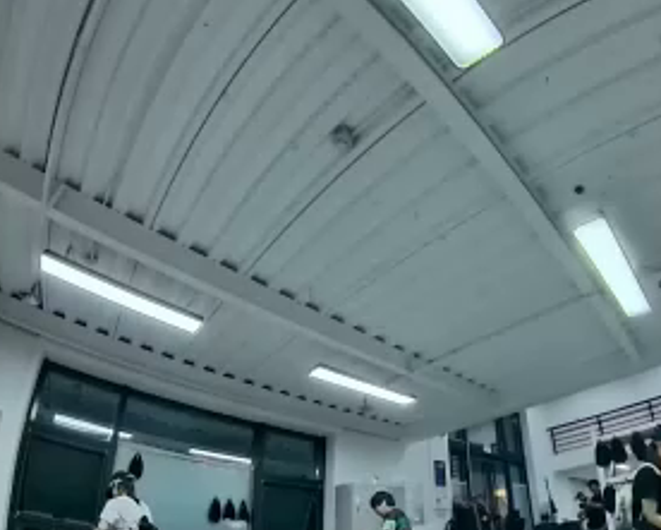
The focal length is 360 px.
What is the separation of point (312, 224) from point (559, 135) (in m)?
1.546

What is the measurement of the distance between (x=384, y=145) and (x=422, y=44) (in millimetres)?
561

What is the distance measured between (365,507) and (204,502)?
1.885m

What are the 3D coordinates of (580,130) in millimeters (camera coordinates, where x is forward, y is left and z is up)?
(1597, -1188, 787)

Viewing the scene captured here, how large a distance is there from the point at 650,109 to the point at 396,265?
6.126 feet

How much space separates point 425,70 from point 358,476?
4471 mm

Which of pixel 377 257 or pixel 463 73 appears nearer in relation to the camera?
pixel 463 73

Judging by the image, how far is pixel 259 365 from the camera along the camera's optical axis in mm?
4110

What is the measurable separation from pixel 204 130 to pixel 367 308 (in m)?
1.732

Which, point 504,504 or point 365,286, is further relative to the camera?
point 504,504

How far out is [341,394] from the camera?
4507mm

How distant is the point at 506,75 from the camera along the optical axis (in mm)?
1546

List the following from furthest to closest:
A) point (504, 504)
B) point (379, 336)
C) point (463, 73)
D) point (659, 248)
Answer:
1. point (504, 504)
2. point (379, 336)
3. point (659, 248)
4. point (463, 73)

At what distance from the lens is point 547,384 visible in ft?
11.620

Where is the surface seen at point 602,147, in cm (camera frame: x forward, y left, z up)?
(161.4, -135.6, 74.2)

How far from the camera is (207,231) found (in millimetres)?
2673

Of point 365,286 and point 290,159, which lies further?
point 365,286

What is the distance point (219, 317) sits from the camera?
3466mm

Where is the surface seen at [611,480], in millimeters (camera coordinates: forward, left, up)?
(2026, -2268, -1798)

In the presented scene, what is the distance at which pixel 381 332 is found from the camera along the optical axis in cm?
332.0

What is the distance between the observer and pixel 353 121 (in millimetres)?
1924

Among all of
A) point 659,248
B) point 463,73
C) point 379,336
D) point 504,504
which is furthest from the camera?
point 504,504

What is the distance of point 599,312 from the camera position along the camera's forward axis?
234.1 cm
